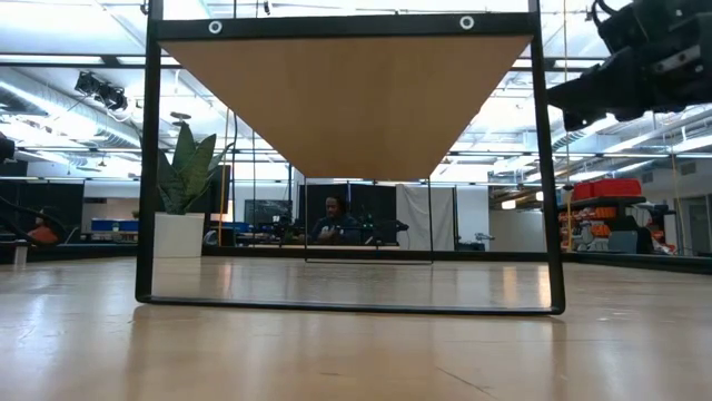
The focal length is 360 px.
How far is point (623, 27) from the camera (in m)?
0.375
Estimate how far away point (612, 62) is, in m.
0.352
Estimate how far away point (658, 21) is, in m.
0.348
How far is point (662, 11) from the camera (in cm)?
34.0
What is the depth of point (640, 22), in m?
0.357
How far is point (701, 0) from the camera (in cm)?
36.7
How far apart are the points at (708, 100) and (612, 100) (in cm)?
11.6
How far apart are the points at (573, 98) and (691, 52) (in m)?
0.089
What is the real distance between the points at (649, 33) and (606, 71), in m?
0.054
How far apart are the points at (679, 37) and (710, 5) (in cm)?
10.0
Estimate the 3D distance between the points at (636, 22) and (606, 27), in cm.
3.5
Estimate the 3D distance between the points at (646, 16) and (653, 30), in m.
0.016
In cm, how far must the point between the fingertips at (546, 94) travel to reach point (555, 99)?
1.1
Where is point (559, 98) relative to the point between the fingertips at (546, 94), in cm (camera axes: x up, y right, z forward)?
-0.6, 0.9, -0.6
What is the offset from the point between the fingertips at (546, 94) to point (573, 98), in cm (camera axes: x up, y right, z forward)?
-0.7, 2.2, -0.9
